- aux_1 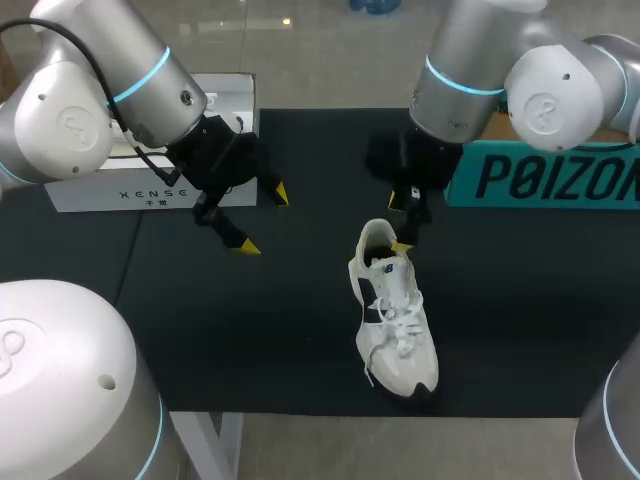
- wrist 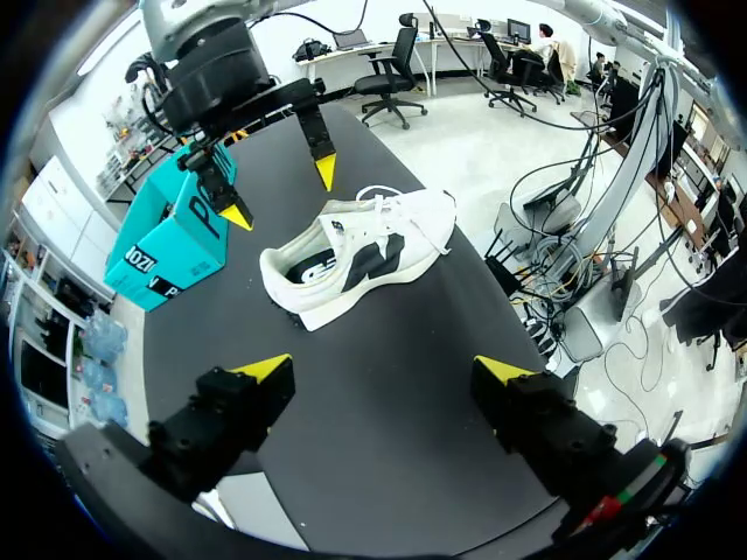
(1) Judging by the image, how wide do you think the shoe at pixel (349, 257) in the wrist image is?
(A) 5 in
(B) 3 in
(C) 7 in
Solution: (A) 5 in
